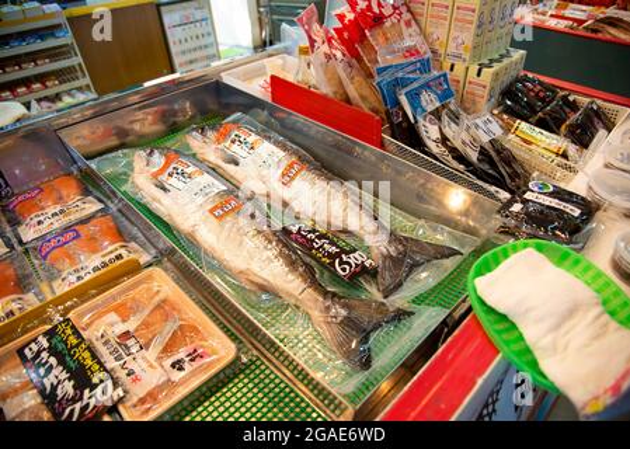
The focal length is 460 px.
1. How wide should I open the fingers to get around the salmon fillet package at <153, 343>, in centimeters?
approximately 20.4 cm
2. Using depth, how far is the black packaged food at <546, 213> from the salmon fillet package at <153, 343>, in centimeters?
approximately 78.7 cm
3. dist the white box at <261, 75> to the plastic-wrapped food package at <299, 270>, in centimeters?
approximately 91.0 cm
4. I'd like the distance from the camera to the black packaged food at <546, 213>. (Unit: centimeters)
approximately 90.5 cm
